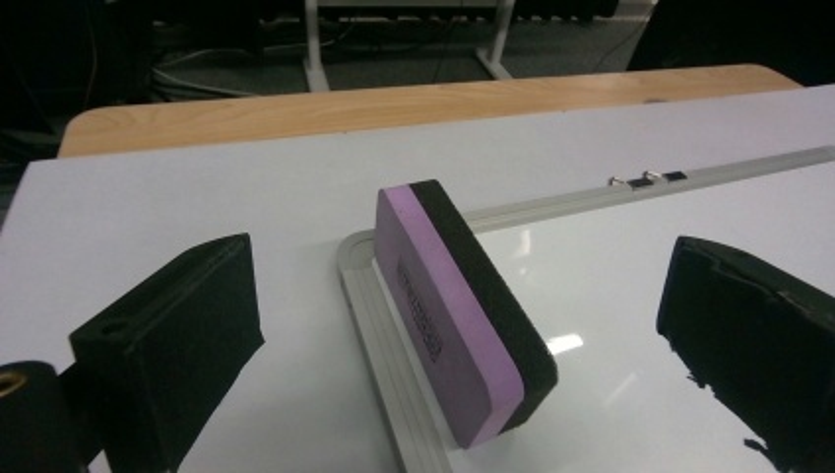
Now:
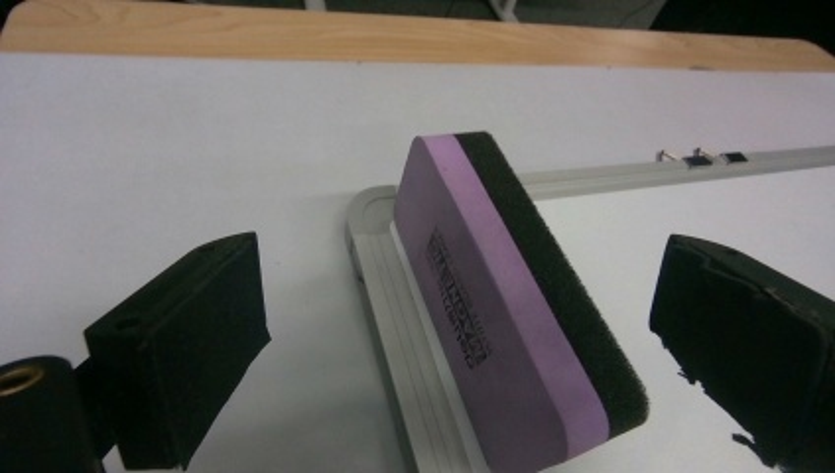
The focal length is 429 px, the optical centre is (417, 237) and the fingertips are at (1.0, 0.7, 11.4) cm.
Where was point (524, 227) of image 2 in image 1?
[462, 248]
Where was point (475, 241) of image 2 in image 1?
[423, 262]
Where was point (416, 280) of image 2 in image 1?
[394, 302]
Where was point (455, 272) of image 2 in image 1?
[415, 289]
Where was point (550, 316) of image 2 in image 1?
[479, 310]
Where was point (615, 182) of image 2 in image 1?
[566, 207]
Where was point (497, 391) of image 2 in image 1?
[450, 374]
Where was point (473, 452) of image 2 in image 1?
[443, 431]
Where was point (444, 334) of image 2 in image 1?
[415, 340]
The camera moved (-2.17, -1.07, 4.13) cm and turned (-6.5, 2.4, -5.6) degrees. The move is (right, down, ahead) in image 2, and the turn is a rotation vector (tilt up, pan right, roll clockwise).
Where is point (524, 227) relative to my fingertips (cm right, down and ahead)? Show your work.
In image 1: (462, 248)
Lens distortion: small
With the camera's turn undone = (462, 248) rotated by (6.5, -2.4, 5.6) degrees = (445, 203)
Shift in x = 445 - 524 = -79 px
Pixels from centre = 445 - 417 = 28 px
Depth = (focal length × move right - pixels from centre × move ahead) / shift = (429 × (-2.17) - 28 × 4.13) / (-79) = (-930.93 - 115.64) / (-79) = -1046.57 / (-79) = 13.2 cm
Right of the camera = (x - centre x) × depth / focal length = (524 - 417) × 13.2 / 429 = 3.3 cm
Down from the camera = (y - centre y) × depth / focal length = (227 - 237) × 13.2 / 429 = -0.3 cm
Offset = (right, down, depth) - fingertips = (3.3, -0.3, 13.2) - (1.0, 0.7, 11.4) = (2.3, -1.0, 1.8) cm
If I closed now, would that point be between the fingertips? no
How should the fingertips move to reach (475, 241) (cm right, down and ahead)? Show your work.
In image 1: (423, 262)
Lens distortion: small
With the camera's turn undone = (423, 262) rotated by (6.5, -2.4, 5.6) degrees = (405, 213)
Shift in x = 405 - 475 = -70 px
Pixels from centre = 405 - 417 = -12 px
Depth = (focal length × move right - pixels from centre × move ahead) / shift = (429 × (-2.17) - (-12) × 4.13) / (-70) = (-930.93 - (-49.56)) / (-70) = -881.37 / (-70) = 12.6 cm
Right of the camera = (x - centre x) × depth / focal length = (475 - 417) × 12.6 / 429 = 1.7 cm
Down from the camera = (y - centre y) × depth / focal length = (241 - 237) × 12.6 / 429 = 0.1 cm
Offset = (right, down, depth) - fingertips = (1.7, 0.1, 12.6) - (1.0, 0.7, 11.4) = (0.7, -0.6, 1.2) cm
If I closed now, would that point be between the fingertips? maybe
